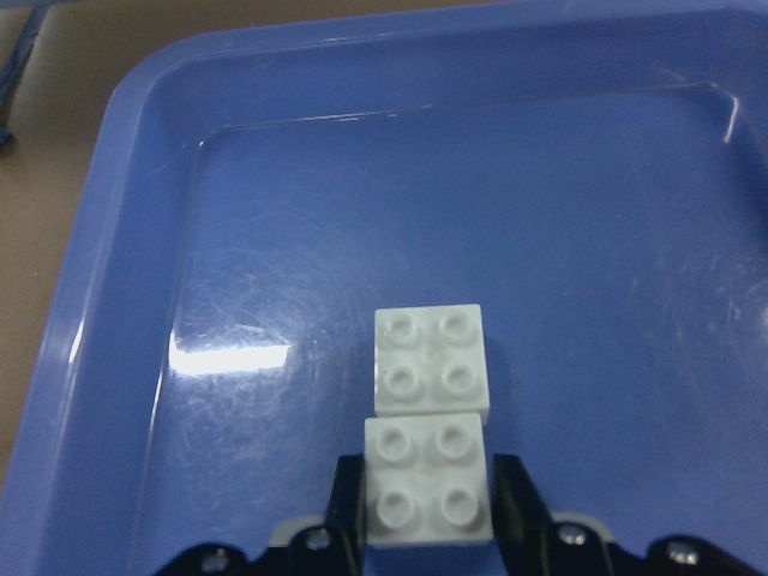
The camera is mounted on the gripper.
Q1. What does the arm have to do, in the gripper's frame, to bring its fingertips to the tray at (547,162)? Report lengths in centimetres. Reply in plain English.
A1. Looks like 5.0 cm to the right, 9.9 cm up and 6.5 cm forward.

